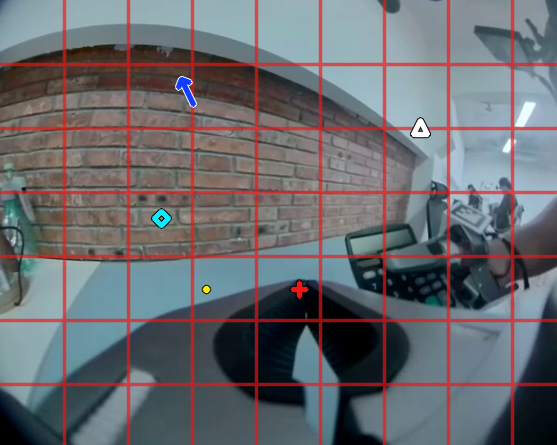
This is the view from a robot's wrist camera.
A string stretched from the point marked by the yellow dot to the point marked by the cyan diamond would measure 258mm.
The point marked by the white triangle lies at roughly 814mm from the camera.
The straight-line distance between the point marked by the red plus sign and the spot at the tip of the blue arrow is 621mm.
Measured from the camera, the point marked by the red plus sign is 102mm away.
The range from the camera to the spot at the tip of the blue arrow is 351mm.
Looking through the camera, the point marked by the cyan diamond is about 461mm away.
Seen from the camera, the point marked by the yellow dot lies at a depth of 417mm.
